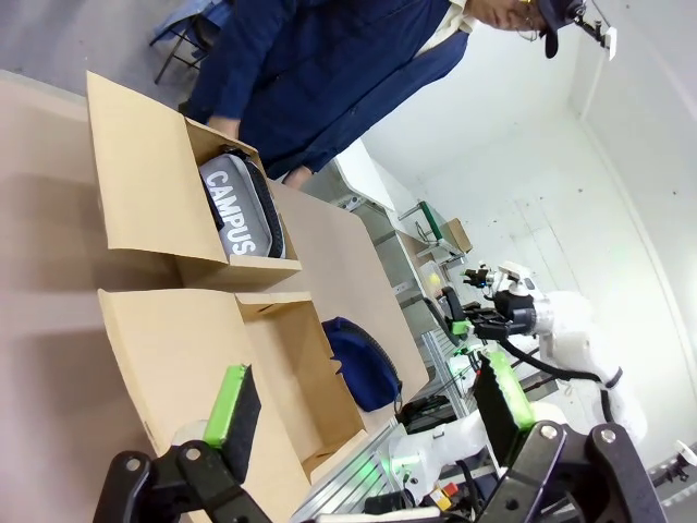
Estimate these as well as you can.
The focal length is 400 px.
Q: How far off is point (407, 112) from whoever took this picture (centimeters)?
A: 277.6 centimeters.
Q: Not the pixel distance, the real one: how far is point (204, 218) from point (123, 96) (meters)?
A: Straight line: 0.185 meters.
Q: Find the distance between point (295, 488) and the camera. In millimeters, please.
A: 366 millimeters.
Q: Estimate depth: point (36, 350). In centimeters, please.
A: 28.0 centimeters, roughly.
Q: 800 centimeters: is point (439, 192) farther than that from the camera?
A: Nope.
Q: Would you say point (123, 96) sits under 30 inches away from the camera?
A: Yep.
